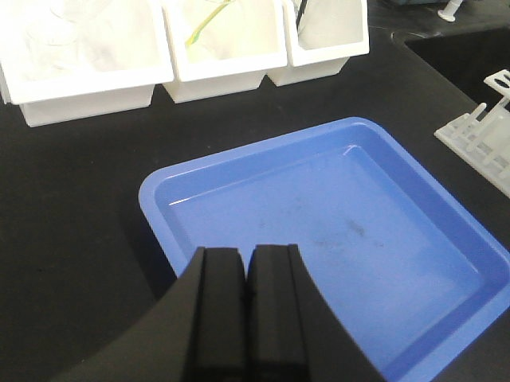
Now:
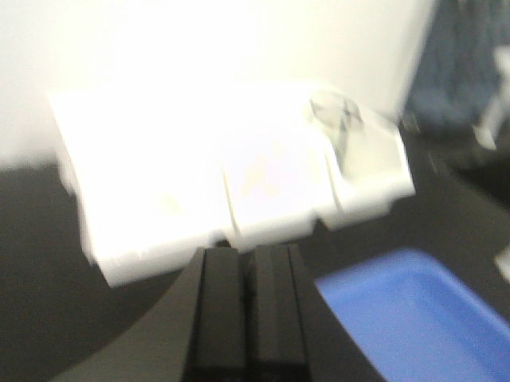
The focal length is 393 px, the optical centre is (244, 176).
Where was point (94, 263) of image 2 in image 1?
[11, 99]
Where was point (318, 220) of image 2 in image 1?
[265, 73]
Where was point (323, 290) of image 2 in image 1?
[265, 142]
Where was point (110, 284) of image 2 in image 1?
[29, 123]
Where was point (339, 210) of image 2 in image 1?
[290, 63]
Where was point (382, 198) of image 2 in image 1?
[335, 56]
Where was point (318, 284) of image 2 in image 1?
[260, 138]
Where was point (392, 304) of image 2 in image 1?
[330, 160]
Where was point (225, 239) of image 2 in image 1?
[164, 83]
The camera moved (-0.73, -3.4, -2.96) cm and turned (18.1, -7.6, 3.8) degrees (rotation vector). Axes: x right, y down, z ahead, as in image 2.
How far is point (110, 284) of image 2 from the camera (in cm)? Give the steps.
Match in image 1: (29, 123)
Lens distortion: small
With the camera's turn undone = (29, 123) rotated by (-18.1, 7.6, -3.8) degrees = (92, 260)
Parallax in y = 260 - 284 = -24 px
Pixels from centre = 260 - 176 = 84 px
Depth = (focal length · move down - pixels from centre · move ahead) / parallax = (393 · (-3.4) - 84 · (-2.96)) / (-24) = (-1336.2 - (-248.64)) / (-24) = -1087.56 / (-24) = 45.3 cm
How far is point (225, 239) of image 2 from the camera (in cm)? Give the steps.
Match in image 1: (164, 83)
Lens distortion: small
With the camera's turn undone = (164, 83) rotated by (-18.1, 7.6, -3.8) degrees = (217, 213)
Parallax in y = 213 - 239 = -26 px
Pixels from centre = 213 - 176 = 37 px
Depth = (focal length · move down - pixels from centre · move ahead) / parallax = (393 · (-3.4) - 37 · (-2.96)) / (-26) = (-1336.2 - (-109.52)) / (-26) = -1226.68 / (-26) = 47.2 cm
